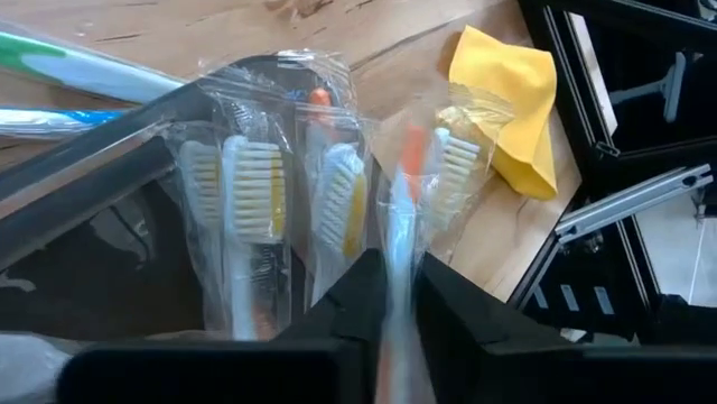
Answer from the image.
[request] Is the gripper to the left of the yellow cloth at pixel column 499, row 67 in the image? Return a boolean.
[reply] true
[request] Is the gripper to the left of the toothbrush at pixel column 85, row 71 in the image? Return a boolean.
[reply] false
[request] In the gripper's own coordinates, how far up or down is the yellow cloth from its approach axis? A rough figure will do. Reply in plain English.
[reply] Move 6cm up.
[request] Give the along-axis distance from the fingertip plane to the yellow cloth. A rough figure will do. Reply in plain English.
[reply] The yellow cloth is 22cm ahead.
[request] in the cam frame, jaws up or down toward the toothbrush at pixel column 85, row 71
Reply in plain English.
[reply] Up.
